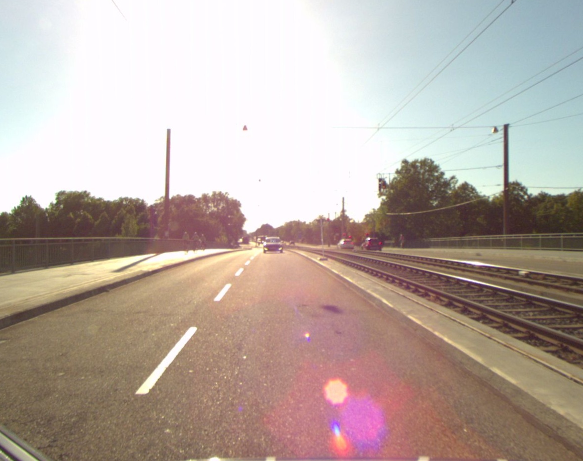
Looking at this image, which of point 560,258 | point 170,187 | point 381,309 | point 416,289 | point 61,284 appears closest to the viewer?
point 381,309

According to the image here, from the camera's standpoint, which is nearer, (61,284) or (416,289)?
(416,289)

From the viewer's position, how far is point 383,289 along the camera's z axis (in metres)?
10.7

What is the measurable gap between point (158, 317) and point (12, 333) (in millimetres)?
2531

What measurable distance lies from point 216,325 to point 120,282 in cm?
708

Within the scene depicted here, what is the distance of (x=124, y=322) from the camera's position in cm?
833

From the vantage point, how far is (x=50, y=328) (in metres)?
7.98

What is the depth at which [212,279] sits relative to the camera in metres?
15.6

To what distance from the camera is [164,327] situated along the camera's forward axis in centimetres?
783

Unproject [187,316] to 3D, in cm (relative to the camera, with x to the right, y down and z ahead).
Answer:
(-209, 168, 888)

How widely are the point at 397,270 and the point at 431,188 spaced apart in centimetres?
5772

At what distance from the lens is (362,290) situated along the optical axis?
1070cm

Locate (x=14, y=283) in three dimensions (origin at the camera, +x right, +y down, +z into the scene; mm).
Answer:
(-8147, 1547, 12887)

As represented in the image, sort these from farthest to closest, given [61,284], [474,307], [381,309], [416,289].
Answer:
[61,284] > [416,289] > [474,307] > [381,309]

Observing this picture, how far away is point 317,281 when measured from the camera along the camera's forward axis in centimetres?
1408

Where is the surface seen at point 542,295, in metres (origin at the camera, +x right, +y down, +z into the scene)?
(5.27, 1.35, 9.80)

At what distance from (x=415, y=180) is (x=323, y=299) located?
209 feet

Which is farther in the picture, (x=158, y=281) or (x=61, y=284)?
(x=158, y=281)

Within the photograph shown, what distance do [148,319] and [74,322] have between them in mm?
1350

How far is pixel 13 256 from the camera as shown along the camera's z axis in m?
15.8

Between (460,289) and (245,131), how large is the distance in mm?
17431

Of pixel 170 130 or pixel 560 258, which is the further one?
pixel 170 130

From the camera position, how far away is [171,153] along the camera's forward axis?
41.2m
